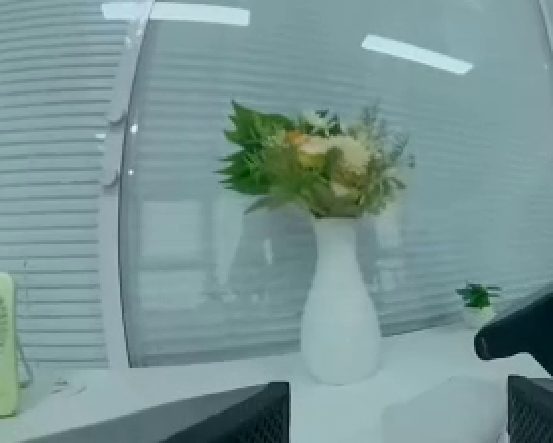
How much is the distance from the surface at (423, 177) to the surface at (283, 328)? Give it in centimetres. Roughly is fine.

38

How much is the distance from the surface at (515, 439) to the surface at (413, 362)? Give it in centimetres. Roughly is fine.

35

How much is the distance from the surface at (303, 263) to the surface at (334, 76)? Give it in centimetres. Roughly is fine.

35

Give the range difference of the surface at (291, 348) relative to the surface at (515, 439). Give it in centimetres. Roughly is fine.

43

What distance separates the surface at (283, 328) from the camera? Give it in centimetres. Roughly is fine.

50

